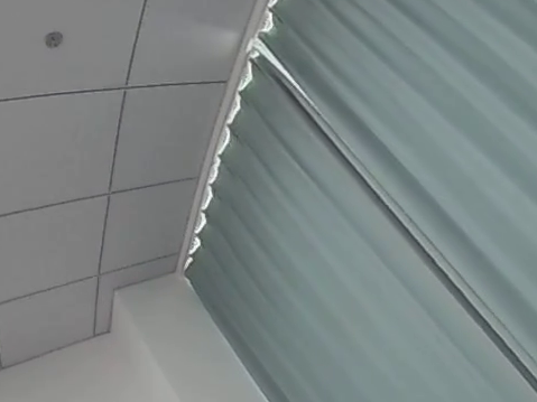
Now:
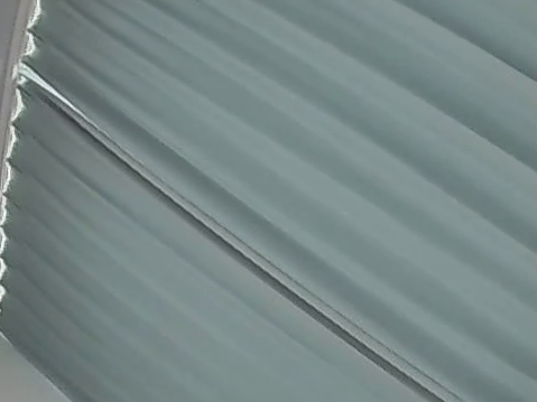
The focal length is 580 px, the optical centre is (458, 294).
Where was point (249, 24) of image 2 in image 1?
[489, 42]
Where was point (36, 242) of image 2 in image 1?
[239, 207]
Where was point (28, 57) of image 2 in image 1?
[264, 34]
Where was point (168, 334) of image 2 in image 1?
[347, 323]
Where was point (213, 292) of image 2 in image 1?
[401, 295]
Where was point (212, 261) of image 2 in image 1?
[407, 265]
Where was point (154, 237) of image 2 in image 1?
[354, 229]
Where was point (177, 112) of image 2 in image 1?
[402, 115]
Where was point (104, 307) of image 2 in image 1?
[292, 282]
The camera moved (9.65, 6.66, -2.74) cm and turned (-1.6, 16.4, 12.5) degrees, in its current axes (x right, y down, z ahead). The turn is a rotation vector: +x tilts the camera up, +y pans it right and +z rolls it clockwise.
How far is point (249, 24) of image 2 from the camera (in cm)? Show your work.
Match in image 1: (489, 42)
Lens distortion: too large to triangulate
Depth by eye ≈ 171.0 cm
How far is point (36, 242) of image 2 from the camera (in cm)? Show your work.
Match in image 1: (239, 207)
Lens distortion: too large to triangulate
Depth by eye ≈ 243.3 cm
